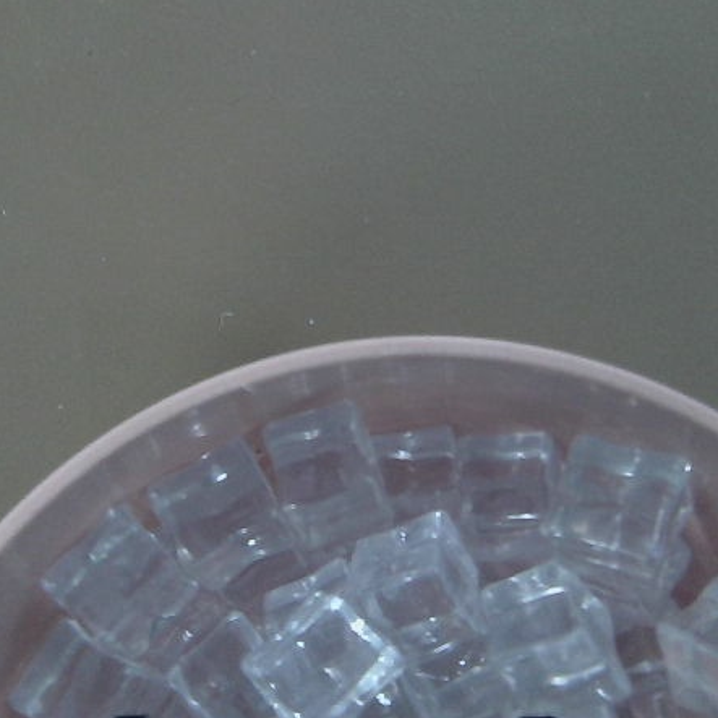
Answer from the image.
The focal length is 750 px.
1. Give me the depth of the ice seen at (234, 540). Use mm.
165
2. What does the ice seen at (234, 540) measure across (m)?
0.024
